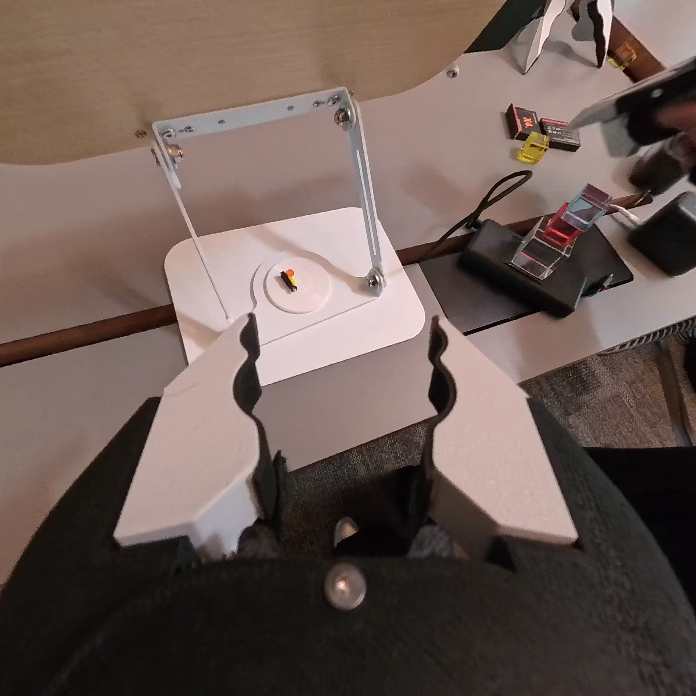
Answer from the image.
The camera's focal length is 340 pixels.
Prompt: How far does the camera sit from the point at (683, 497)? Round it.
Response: 9 inches

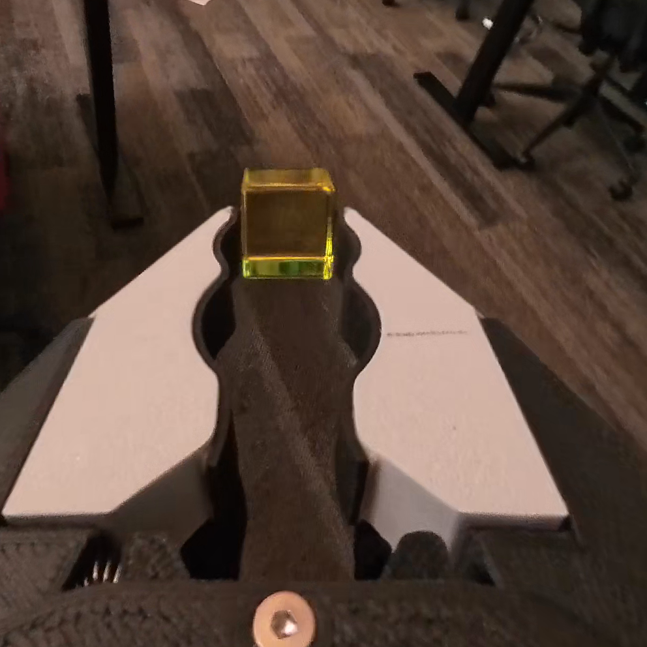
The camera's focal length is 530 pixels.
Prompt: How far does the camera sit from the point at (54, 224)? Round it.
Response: 49 inches

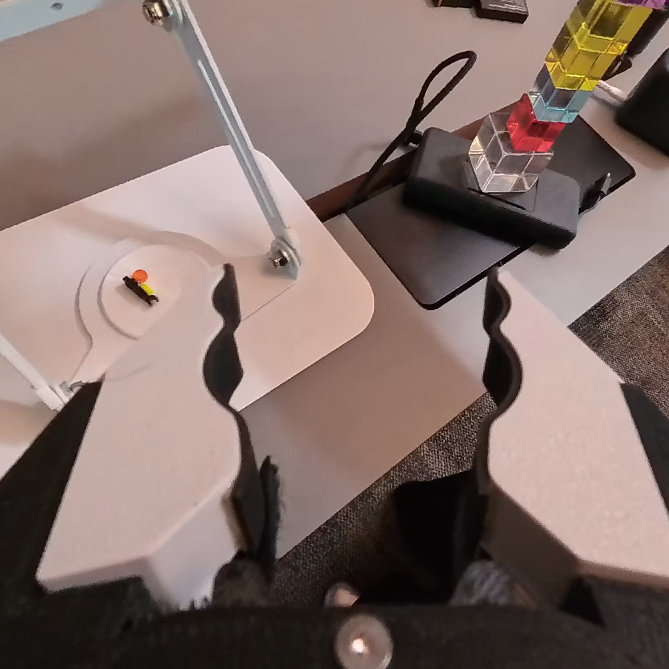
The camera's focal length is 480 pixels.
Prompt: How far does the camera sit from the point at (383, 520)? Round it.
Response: 37 inches

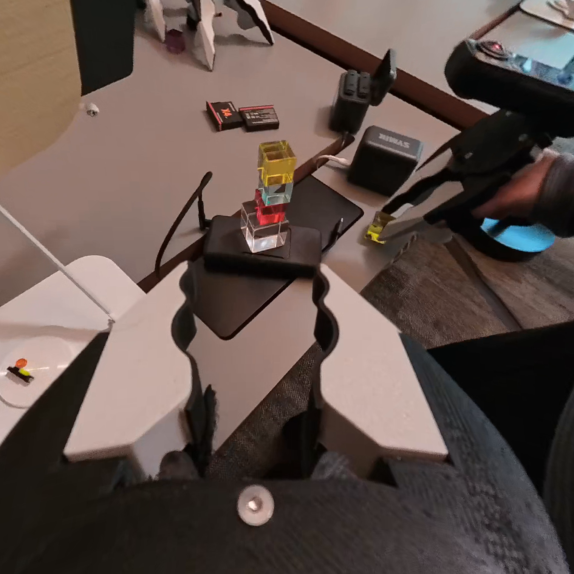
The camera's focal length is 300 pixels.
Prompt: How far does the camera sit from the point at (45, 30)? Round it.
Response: 7 inches

